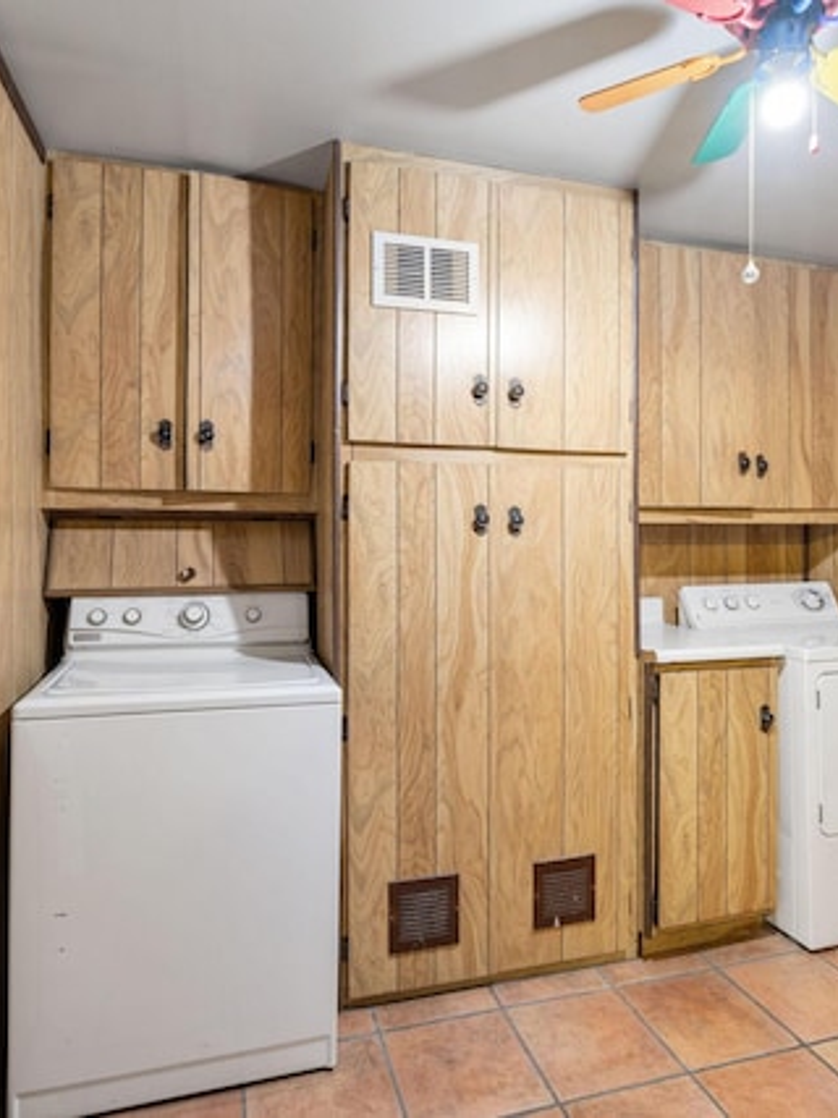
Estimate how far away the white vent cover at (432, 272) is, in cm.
205.4
